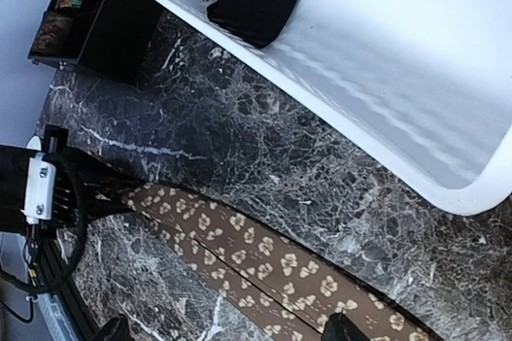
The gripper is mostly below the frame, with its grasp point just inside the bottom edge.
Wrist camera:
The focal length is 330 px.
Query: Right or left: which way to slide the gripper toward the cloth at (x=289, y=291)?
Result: right
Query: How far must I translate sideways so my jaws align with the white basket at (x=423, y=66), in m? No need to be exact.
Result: right: 0.11 m
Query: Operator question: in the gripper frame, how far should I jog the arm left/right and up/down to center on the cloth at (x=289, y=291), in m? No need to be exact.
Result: right: 0.04 m, down: 0.07 m
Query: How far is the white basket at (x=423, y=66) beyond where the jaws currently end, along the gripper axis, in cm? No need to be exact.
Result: 11 cm
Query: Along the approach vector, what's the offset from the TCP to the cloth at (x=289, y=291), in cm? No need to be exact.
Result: 8 cm
